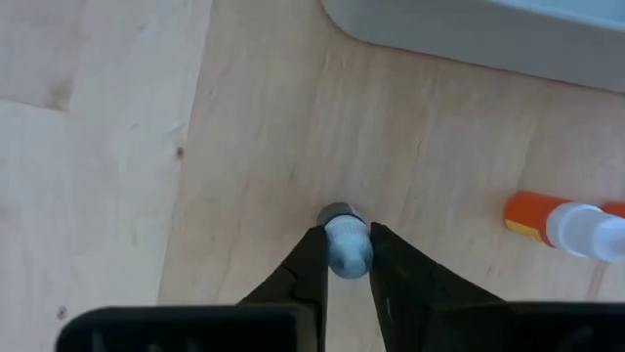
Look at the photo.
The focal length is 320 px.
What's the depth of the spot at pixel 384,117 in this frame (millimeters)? 127 mm
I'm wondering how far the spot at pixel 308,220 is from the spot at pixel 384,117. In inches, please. 2.0 in
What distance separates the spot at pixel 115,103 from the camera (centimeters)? 12.0 cm
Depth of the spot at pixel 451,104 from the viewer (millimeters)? 128 mm
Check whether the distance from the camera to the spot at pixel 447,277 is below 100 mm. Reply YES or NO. YES
